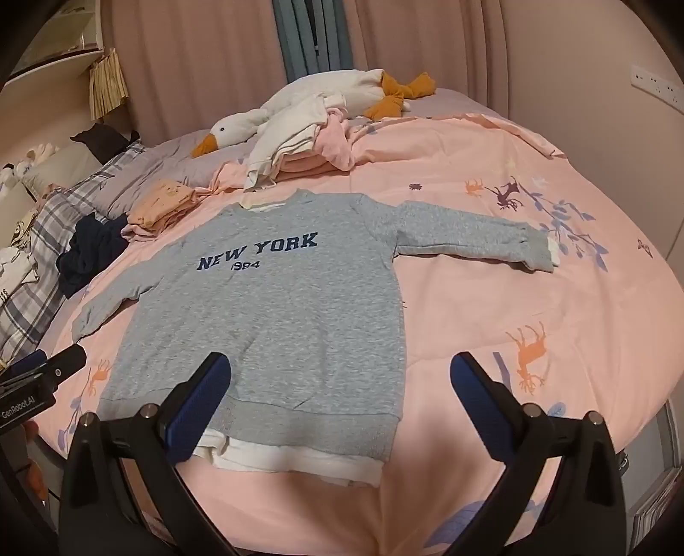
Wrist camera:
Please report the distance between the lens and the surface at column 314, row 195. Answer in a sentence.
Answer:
The z-distance from the camera to the surface at column 314, row 195 is 52.0 cm.
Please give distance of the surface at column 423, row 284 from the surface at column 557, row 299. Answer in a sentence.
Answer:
The actual distance between the surface at column 423, row 284 and the surface at column 557, row 299 is close to 18.7 cm.
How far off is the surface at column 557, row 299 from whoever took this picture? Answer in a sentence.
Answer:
The surface at column 557, row 299 sits 25.5 cm from the camera.
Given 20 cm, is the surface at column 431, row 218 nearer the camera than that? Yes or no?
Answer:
no
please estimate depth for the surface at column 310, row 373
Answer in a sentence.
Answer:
In camera coordinates, the surface at column 310, row 373 has a depth of 24.5 cm.
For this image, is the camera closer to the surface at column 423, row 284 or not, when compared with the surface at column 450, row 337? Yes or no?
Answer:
no
